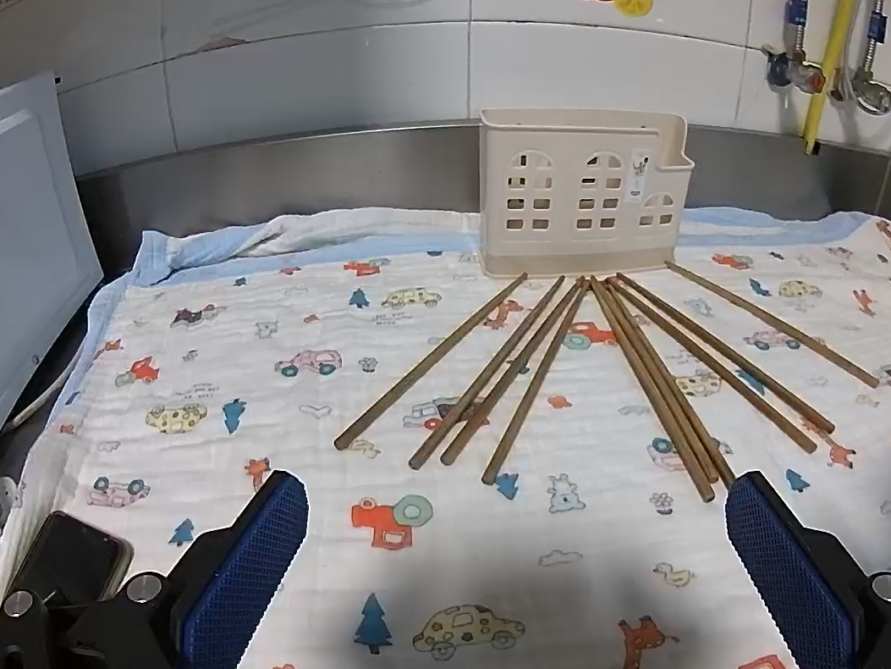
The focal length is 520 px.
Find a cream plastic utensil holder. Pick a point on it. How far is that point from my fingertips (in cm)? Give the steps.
Where the fingertips would meet: pixel (516, 465), depth ~ 13.1 cm
Cream plastic utensil holder: pixel (584, 193), depth ~ 43.5 cm
Ahead = object depth - fingertip depth = 43.5 - 13.1 = 30.4 cm
Right of the fingertips ~ 5.8 cm
Down from the fingertips ~ -15.1 cm
Distance = sqrt(ahead**2 + right**2 + down**2) = sqrt(30.4**2 + 5.8**2 + (-15.1)**2) = 34.4 cm
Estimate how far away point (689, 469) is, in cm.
29.7
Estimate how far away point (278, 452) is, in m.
0.295
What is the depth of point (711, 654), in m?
0.202
